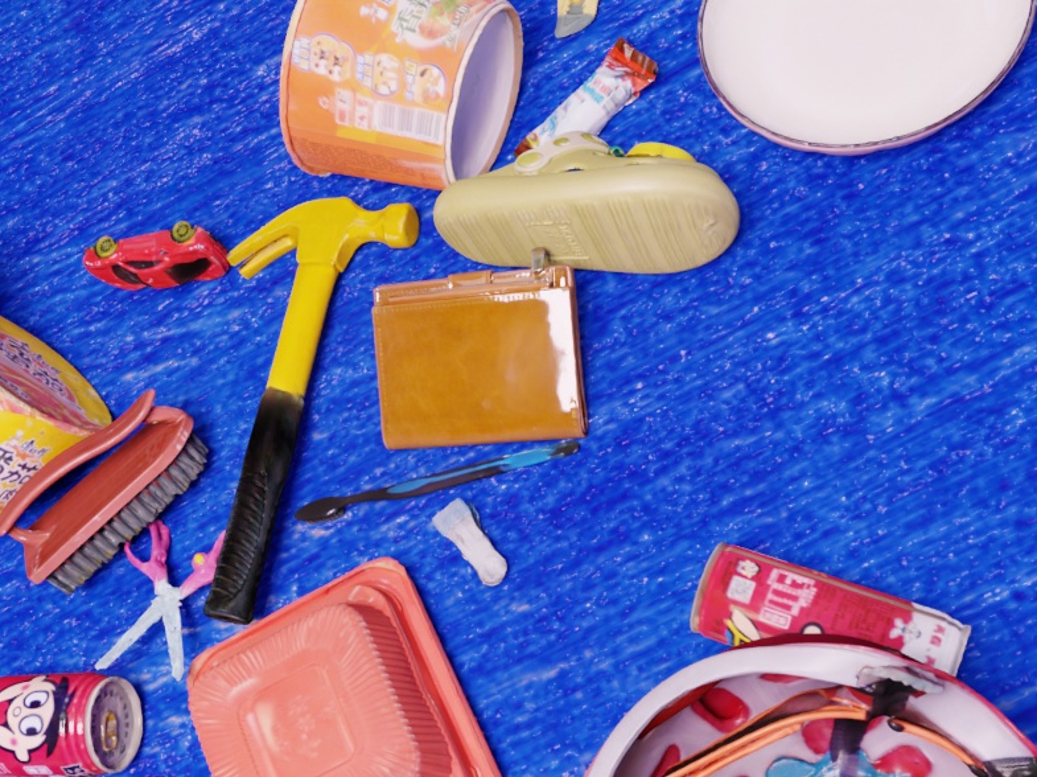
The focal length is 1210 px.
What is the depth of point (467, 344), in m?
0.73
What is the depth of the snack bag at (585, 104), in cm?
79.6
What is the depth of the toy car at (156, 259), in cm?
86.5
